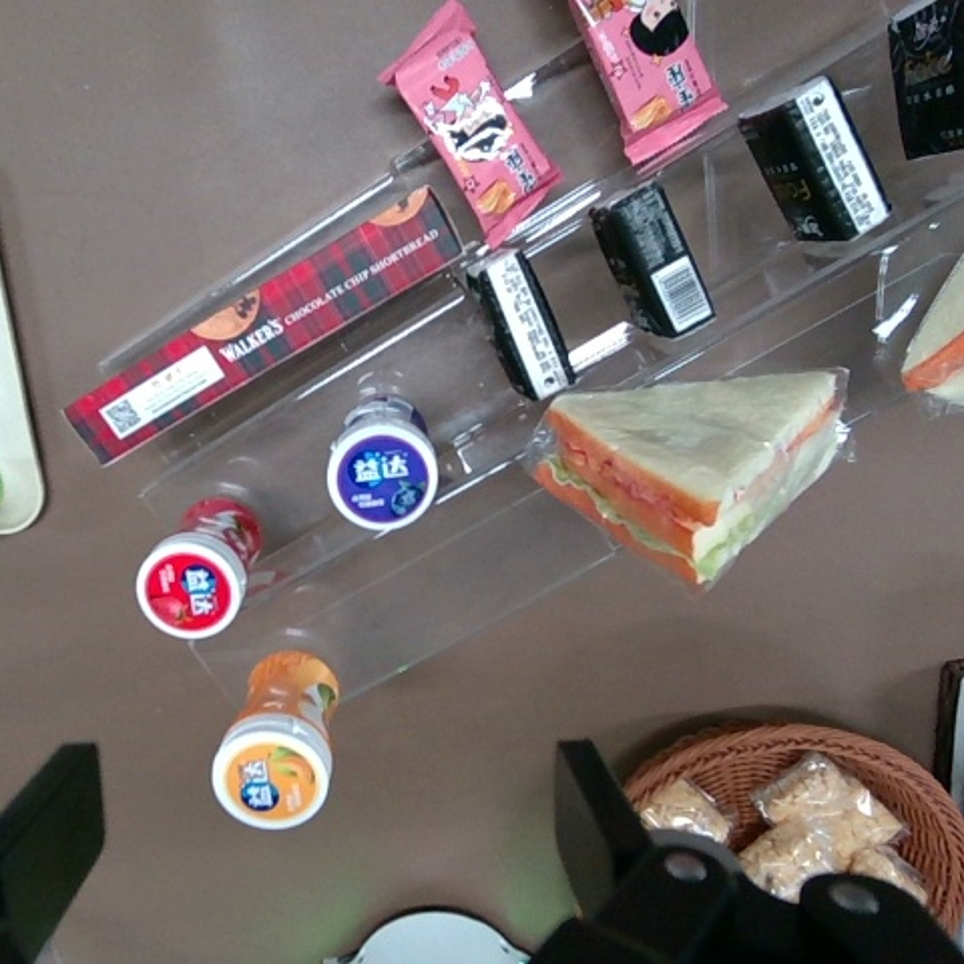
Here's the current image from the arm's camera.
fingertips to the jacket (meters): jacket not found
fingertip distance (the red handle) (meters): not in this picture
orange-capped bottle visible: Y
